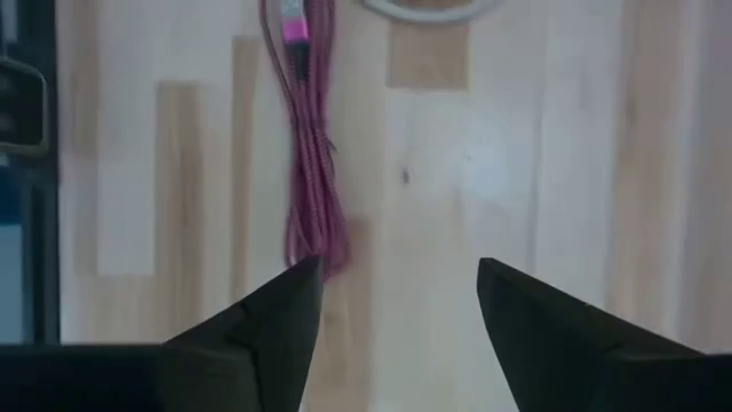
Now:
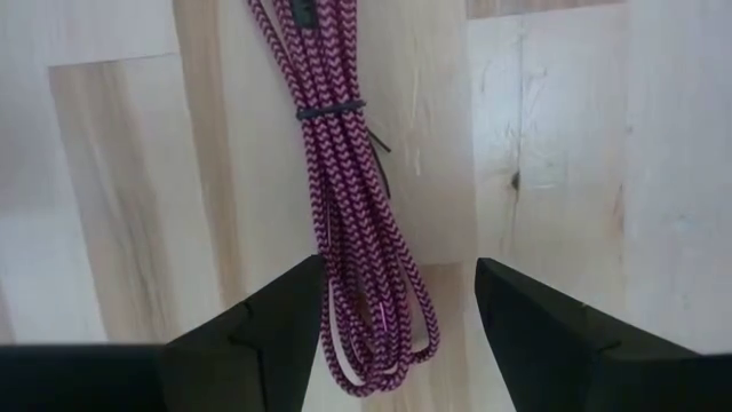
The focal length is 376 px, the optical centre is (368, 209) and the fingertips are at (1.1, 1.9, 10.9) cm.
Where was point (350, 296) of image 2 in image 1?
[305, 227]
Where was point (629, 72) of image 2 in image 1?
[467, 127]
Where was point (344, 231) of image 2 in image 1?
[307, 191]
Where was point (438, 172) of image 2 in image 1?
[364, 166]
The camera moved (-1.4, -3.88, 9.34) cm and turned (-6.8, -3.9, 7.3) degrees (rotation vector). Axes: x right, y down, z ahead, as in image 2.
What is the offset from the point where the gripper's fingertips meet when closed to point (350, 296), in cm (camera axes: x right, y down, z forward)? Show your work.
In image 1: (305, 227)
Lens distortion: small
Without the rotation = (305, 227) rotated by (6.8, 3.9, -7.3) degrees = (331, 189)
Parallax in y = 189 - 296 = -107 px
Pixels from centre = 189 - 209 = -20 px
Depth = (focal length * move down - pixels from centre * move ahead) / parallax = (376 * (-3.88) - (-20) * 9.34) / (-107) = (-1458.88 - (-186.8)) / (-107) = -1272.08 / (-107) = 11.9 cm
Right of the camera = (x - centre x) * depth / focal length = (350 - 368) * 11.9 / 376 = -0.6 cm
Down from the camera = (y - centre y) * depth / focal length = (296 - 209) * 11.9 / 376 = 2.8 cm
From the fingertips = (right, down, depth) - fingertips = (-0.6, 2.8, 11.9) - (1.1, 1.9, 10.9) = (-1.7, 0.9, 1.0) cm
Between the fingers? maybe
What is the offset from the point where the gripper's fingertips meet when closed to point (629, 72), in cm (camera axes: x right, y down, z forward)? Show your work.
In image 1: (467, 127)
Lens distortion: small
Without the rotation = (467, 127) rotated by (6.8, 3.9, -7.3) degrees = (484, 62)
Parallax in x = 484 - 629 = -145 px
Pixels from centre = 484 - 368 = 116 px
Depth = (focal length * move right - pixels from centre * move ahead) / parallax = (376 * (-1.4) - 116 * 9.34) / (-145) = (-526.4 - 1083.44) / (-145) = -1609.84 / (-145) = 11.1 cm
Right of the camera = (x - centre x) * depth / focal length = (629 - 368) * 11.1 / 376 = 7.7 cm
Down from the camera = (y - centre y) * depth / focal length = (72 - 209) * 11.1 / 376 = -4.0 cm
From the fingertips = (right, down, depth) - fingertips = (7.7, -4.0, 11.1) - (1.1, 1.9, 10.9) = (6.6, -5.9, 0.2) cm
Between the fingers? no
